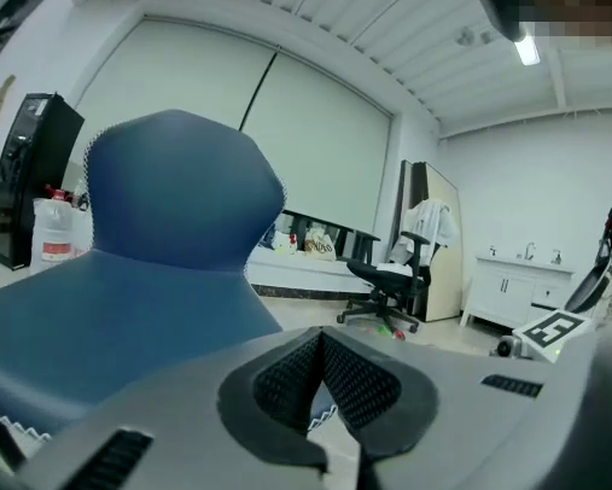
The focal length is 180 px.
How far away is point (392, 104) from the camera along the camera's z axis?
6.302 feet

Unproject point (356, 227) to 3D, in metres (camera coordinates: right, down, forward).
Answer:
(0.594, -0.205, 2.080)

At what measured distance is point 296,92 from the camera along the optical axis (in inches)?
63.66

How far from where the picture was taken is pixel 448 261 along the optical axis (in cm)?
181.0

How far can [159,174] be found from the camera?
33.8cm

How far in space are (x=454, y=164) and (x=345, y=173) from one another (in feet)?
6.195

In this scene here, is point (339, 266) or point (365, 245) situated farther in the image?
point (365, 245)

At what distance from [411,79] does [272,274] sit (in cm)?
293.4

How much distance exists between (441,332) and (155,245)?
2005 millimetres

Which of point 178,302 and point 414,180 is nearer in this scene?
point 178,302

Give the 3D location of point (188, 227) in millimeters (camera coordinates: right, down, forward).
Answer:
(-264, -38, 376)

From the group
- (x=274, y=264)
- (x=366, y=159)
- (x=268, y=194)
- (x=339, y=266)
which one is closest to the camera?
(x=268, y=194)

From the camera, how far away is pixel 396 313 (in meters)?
1.417

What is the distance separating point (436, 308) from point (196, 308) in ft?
7.166

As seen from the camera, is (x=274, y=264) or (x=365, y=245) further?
(x=365, y=245)

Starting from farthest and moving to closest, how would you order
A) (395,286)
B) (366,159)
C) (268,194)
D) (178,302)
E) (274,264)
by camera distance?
1. (366,159)
2. (274,264)
3. (395,286)
4. (268,194)
5. (178,302)

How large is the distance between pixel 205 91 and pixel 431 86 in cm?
271.3

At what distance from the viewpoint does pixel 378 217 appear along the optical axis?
7.036 feet

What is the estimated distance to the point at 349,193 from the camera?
78.33 inches

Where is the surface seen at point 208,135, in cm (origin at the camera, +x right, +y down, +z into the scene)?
(-26.0, -28.3, 40.8)

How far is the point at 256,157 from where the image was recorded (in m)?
0.469

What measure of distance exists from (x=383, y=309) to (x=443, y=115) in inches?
118.50

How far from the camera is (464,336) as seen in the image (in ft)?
4.082
